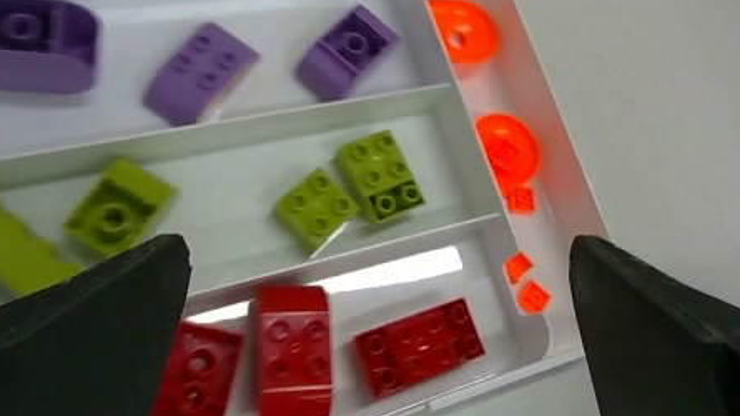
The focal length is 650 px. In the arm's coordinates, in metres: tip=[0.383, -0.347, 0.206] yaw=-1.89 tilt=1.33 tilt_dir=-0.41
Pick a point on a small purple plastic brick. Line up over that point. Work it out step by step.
Small purple plastic brick: at (212, 62)
Going straight down, the gripper lands at: (283, 356)
Error right in the picture ≈ -0.047 m
Error up in the picture ≈ 0.152 m
Picture right, in the arm's axes = (cos(yaw), sin(yaw)) = (cos(-1.89), sin(-1.89)) = (-0.314, -0.949)
Picture up, in the arm's axes = (-sin(yaw), cos(yaw)) = (0.949, -0.314)
Move = error right · picture right + error up · picture up = -0.047 · (-0.314, -0.949) + 0.152 · (0.949, -0.314) = (0.159, -0.003) m
Target = tip + move = (0.383, -0.347) + (0.159, -0.003) = (0.542, -0.350) m
Distance to move = √(0.159² + (-0.003)²) = 0.159 m
Already lined up (within 0.02 m)? 0.159 ≥ 0.02, so no
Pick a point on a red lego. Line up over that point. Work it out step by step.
Red lego: at (200, 373)
Going straight down, the gripper lands at: (283, 356)
Error right in the picture ≈ -0.033 m
Error up in the picture ≈ -0.006 m
Picture right, in the arm's axes = (cos(yaw), sin(yaw)) = (cos(-1.89), sin(-1.89)) = (-0.314, -0.949)
Picture up, in the arm's axes = (-sin(yaw), cos(yaw)) = (0.949, -0.314)
Move = error right · picture right + error up · picture up = -0.033 · (-0.314, -0.949) + (-0.006) · (0.949, -0.314) = (0.005, 0.033) m
Target = tip + move = (0.383, -0.347) + (0.005, 0.033) = (0.388, -0.314) m
Distance to move = √(0.005² + 0.033²) = 0.033 m
Already lined up (within 0.02 m)? 0.033 ≥ 0.02, so no
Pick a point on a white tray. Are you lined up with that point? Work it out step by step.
White tray: at (34, 152)
Going straight down, the gripper lands at: (283, 356)
Error right in the picture ≈ -0.116 m
Error up in the picture ≈ 0.085 m
Picture right, in the arm's axes = (cos(yaw), sin(yaw)) = (cos(-1.89), sin(-1.89)) = (-0.314, -0.949)
Picture up, in the arm's axes = (-sin(yaw), cos(yaw)) = (0.949, -0.314)
Move = error right · picture right + error up · picture up = -0.116 · (-0.314, -0.949) + 0.085 · (0.949, -0.314) = (0.117, 0.083) m
Target = tip + move = (0.383, -0.347) + (0.117, 0.083) = (0.500, -0.264) m
Distance to move = √(0.117² + 0.083²) = 0.143 m
Lined up (within 0.02 m)? 0.143 ≥ 0.02, so no
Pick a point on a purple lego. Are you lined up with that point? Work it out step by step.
Purple lego: at (15, 44)
Going straight down, the gripper lands at: (283, 356)
Error right in the picture ≈ -0.132 m
Error up in the picture ≈ 0.133 m
Picture right, in the arm's axes = (cos(yaw), sin(yaw)) = (cos(-1.89), sin(-1.89)) = (-0.314, -0.949)
Picture up, in the arm's axes = (-sin(yaw), cos(yaw)) = (0.949, -0.314)
Move = error right · picture right + error up · picture up = -0.132 · (-0.314, -0.949) + 0.133 · (0.949, -0.314) = (0.168, 0.084) m
Target = tip + move = (0.383, -0.347) + (0.168, 0.084) = (0.551, -0.263) m
Distance to move = √(0.168² + 0.084²) = 0.188 m
Lined up (within 0.02 m)? 0.188 ≥ 0.02, so no
